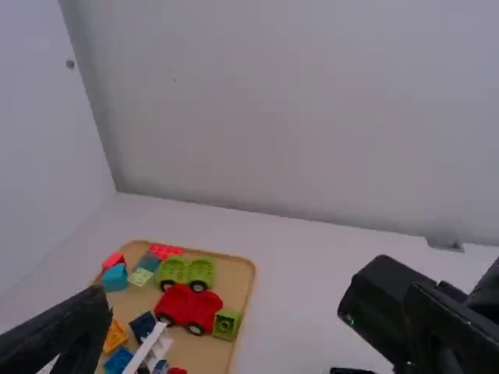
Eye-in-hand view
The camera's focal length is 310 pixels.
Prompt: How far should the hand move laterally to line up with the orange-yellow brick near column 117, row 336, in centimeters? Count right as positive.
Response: -19.3

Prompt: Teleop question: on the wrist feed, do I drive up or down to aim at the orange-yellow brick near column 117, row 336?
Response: down

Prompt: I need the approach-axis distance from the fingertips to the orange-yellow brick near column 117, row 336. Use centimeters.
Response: 21.6

